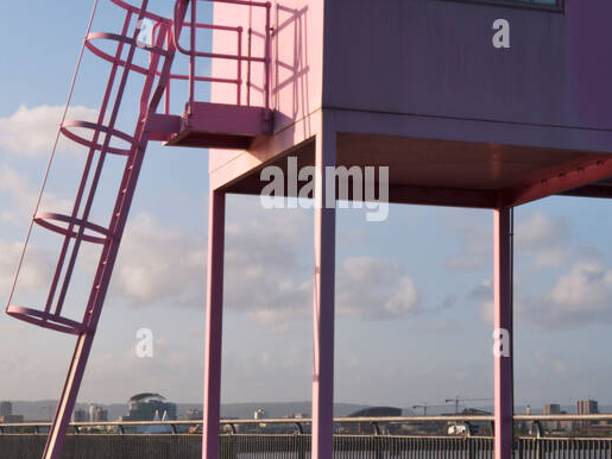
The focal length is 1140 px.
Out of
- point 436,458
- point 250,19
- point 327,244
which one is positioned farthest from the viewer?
point 436,458

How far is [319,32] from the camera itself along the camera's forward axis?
1179 centimetres

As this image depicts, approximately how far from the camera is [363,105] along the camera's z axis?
38.5ft

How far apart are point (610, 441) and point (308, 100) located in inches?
228

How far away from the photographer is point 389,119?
38.9 ft

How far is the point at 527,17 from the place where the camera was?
12549mm

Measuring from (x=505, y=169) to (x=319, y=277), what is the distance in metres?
3.81

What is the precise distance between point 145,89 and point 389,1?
108 inches

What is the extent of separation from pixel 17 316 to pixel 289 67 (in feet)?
13.7

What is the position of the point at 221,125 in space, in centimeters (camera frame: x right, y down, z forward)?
(-92, -114, 1248)

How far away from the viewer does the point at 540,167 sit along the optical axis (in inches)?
547

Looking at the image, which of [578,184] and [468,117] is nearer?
[468,117]

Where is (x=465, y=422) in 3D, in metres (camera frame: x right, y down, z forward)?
(2.31, 2.80, 16.43)

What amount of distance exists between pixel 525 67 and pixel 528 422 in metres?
5.53

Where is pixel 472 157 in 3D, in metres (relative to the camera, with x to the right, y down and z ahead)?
(1.92, -0.83, 13.13)

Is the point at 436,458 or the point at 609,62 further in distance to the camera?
the point at 436,458

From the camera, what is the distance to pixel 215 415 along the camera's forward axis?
13991 millimetres

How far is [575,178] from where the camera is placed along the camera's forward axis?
14.2 m

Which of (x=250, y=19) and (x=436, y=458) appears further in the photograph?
(x=436, y=458)

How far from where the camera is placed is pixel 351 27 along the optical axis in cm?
1186

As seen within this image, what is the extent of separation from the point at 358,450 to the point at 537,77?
28.8ft

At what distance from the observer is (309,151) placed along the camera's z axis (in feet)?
40.7

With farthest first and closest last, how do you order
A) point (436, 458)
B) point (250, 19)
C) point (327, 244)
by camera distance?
point (436, 458)
point (250, 19)
point (327, 244)
